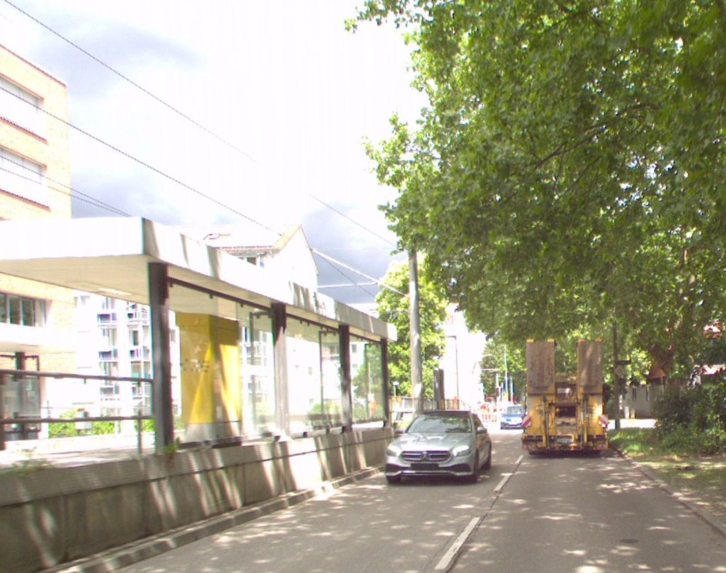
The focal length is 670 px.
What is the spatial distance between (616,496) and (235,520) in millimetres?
5964

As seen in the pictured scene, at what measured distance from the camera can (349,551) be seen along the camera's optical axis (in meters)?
7.24

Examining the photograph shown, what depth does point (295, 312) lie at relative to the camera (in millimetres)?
13275

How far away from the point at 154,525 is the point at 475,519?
3846mm

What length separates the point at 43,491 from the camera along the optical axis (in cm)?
688

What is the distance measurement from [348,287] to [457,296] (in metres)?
4.41

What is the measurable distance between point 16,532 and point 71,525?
2.17ft

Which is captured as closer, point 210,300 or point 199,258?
point 199,258

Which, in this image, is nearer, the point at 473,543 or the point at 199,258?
the point at 473,543

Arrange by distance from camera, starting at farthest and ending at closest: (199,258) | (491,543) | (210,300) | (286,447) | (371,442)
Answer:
(371,442), (286,447), (210,300), (199,258), (491,543)

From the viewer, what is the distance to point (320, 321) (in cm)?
1485

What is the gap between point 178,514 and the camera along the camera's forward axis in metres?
8.79

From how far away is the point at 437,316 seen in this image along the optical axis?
265 ft

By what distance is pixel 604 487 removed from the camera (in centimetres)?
1164

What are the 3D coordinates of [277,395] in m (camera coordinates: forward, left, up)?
(12.29, 1.35, -1.88)

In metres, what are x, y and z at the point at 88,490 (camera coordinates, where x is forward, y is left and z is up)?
(7.41, 2.58, -2.04)

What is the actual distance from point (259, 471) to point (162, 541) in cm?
303

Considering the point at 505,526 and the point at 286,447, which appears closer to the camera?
the point at 505,526

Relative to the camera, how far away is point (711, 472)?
12.3 m

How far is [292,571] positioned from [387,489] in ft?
22.0

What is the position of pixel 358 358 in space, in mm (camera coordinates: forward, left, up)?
(16792, 4, -1736)

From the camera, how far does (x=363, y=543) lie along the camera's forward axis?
7.60 metres

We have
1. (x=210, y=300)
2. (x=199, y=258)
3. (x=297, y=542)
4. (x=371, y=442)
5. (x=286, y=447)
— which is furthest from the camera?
(x=371, y=442)
